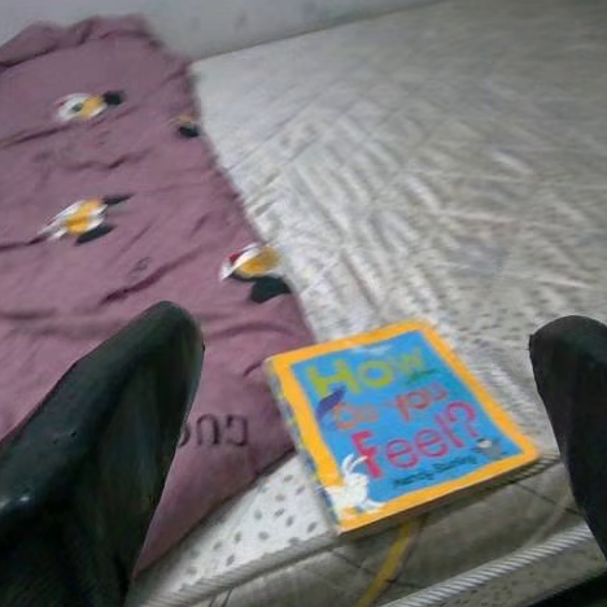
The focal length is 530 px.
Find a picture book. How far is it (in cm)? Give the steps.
Position in the image: (397, 418)
Endpoints: (299, 450), (479, 382)
Apparent span = √((479 - 299)² + (450 - 382)²) = 192 px
True span ≈ 16.7 cm
Distance = focal length · true span / apparent span = 530 · 16.7 / 192 = 46.1 cm
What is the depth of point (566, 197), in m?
0.650
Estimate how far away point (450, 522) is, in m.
0.381
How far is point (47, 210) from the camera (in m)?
0.807
